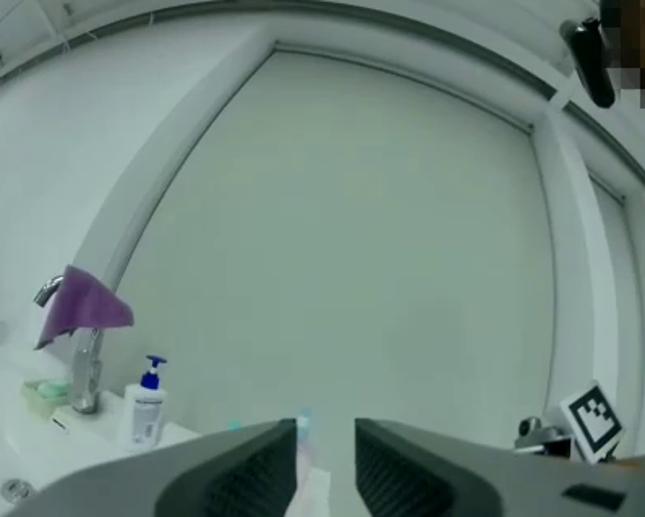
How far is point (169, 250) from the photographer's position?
70.3 cm

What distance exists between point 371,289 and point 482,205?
0.601 metres

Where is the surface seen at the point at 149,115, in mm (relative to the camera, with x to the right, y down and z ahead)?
(-584, -513, 708)

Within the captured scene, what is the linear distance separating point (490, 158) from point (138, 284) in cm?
148.9

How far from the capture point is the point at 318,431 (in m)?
0.538

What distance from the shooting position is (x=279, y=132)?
3.047 ft

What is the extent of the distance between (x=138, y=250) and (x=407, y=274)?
2.824ft

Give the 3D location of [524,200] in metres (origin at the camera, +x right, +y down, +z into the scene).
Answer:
(0.899, -0.298, 0.924)

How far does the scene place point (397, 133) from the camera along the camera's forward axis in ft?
3.212

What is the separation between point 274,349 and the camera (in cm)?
61.6

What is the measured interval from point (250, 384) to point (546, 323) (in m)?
1.062

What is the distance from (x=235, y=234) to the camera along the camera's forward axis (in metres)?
0.741

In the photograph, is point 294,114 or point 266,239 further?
point 294,114

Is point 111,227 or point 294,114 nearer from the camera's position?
point 111,227

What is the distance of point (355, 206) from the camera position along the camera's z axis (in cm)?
81.1

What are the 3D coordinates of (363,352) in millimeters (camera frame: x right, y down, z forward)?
(114, 257, 630)

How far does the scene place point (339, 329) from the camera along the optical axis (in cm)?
65.1

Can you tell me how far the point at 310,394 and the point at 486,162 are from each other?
1.193 m

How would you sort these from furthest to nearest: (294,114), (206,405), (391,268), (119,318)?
(294,114), (391,268), (206,405), (119,318)

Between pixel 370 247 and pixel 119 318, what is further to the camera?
pixel 370 247

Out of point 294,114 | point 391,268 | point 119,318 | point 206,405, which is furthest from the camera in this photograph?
point 294,114

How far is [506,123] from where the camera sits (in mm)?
1157

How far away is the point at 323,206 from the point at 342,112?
51.0 centimetres
